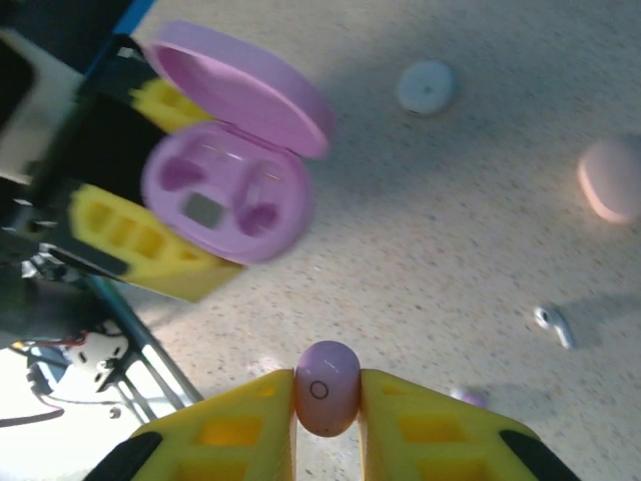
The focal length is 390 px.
If the white disc at (x=426, y=85) had been mistakenly moved to exactly where the white bud at (x=554, y=326) is, which way would it need to go back in the image, right or left?
Left.
Does moving the lavender bud at (x=328, y=389) leftward, as the camera sees it, eat into the gap between it and the white disc at (x=426, y=85)?
No.
If a horizontal line swept up the image from its bottom edge, which would it touch first, the white disc at (x=426, y=85) or the lavender bud at (x=328, y=389)?
The lavender bud.
Suppose both were swapped for identical balls at the same spots. Which ball would appear larger, the white bud at (x=554, y=326) or the lavender bud at (x=328, y=389)?
The lavender bud.
Under the rule 'ignore the lavender bud at (x=328, y=389) unless it is the farther of it and the white bud at (x=554, y=326) from the lens', is the lavender bud at (x=328, y=389) ignored?
Yes.
If I tell someone standing where the camera is to look left of the white bud at (x=554, y=326) to find the lavender bud at (x=328, y=389), is that correct advice?
Yes.
